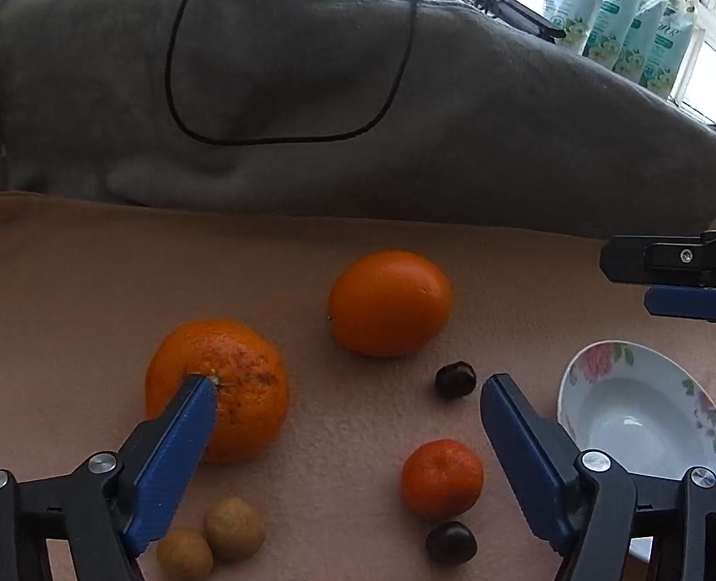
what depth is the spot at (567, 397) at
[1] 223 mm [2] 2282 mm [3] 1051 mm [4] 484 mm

1

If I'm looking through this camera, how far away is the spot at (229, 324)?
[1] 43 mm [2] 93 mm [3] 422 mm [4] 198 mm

4

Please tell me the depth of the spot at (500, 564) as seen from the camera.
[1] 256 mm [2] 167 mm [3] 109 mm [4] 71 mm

2

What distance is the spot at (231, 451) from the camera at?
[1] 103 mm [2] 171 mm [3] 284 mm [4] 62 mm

2

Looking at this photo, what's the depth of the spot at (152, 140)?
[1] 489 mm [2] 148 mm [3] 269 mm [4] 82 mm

3

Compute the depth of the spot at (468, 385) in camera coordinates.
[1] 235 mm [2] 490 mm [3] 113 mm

1

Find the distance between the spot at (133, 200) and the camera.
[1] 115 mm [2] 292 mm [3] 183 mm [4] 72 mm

2

